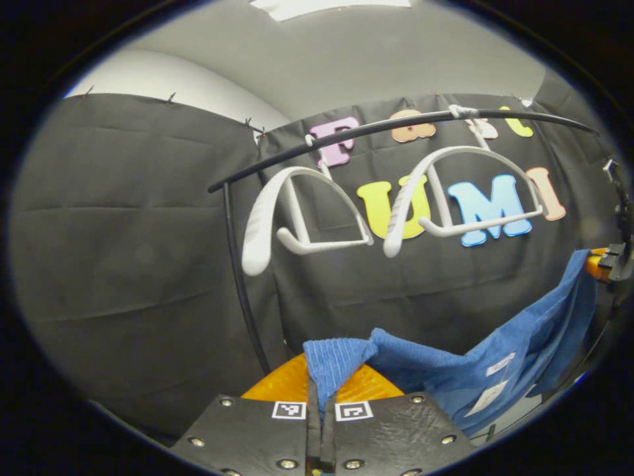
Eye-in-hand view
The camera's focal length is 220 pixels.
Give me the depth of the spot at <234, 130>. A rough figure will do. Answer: 1.07m
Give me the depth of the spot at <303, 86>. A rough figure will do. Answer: 1.75m
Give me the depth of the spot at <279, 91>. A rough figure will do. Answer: 1.79m
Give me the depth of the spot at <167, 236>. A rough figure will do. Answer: 0.66m
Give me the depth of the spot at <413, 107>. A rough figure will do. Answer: 0.86m
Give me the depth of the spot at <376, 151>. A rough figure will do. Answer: 0.94m
